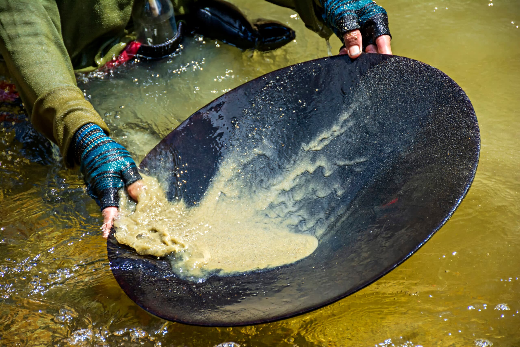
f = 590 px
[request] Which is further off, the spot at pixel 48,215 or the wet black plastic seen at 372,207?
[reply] spot at pixel 48,215
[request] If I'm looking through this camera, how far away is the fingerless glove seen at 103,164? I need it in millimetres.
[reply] 901
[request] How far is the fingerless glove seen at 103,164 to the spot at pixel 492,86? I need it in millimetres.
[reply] 808
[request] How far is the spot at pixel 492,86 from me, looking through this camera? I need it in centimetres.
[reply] 122.9
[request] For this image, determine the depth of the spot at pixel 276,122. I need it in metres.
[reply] 0.983
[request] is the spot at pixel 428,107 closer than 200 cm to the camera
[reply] Yes
